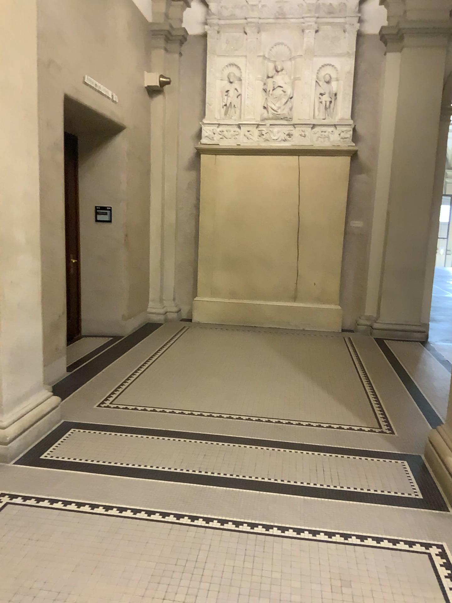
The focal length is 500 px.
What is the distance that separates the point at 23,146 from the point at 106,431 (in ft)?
6.80

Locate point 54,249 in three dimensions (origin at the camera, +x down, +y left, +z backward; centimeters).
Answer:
(-41, 155, -455)

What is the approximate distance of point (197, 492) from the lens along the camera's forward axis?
294cm

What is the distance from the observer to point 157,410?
165 inches

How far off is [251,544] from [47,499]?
1.18m

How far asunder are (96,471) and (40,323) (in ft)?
4.45

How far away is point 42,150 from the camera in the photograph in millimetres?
4215

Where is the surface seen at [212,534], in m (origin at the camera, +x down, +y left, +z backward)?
(1.21, 0.07, -2.53)

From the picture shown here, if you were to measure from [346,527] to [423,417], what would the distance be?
1904 mm

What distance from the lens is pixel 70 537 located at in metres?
2.49

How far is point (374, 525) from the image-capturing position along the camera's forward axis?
8.71 ft

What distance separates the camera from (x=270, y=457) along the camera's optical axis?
134 inches

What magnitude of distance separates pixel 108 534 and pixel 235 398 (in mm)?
2145

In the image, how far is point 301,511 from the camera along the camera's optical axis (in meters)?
2.77

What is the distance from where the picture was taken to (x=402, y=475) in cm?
321

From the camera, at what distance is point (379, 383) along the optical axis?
16.3ft

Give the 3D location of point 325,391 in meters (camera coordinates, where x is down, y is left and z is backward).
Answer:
(0.91, -0.95, -4.76)

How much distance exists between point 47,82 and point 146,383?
2.71 meters
